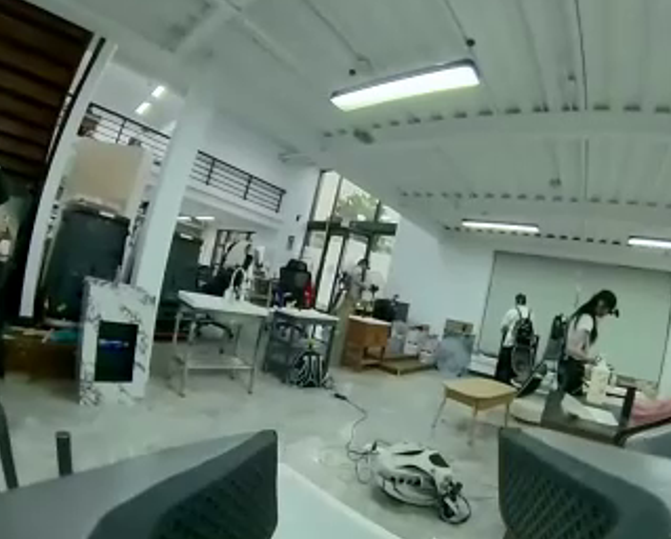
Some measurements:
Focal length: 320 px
> How far away does the point at (280, 36) sit from the point where this was shot, in centimeters? A rough figure will do. Say it as you would aloud.
Two hundred twenty-two centimetres
> how far away is the point at (564, 169) from the camera in this shot
Give it in centimeters. A rough figure will do. Say it as you would aloud.
Two hundred seventy-eight centimetres
> I want to know how far the point at (613, 131) is from the point at (280, 36). Give it in centimeters. A rough figure will do. Say it as you would aloud.
Two hundred sixty-five centimetres
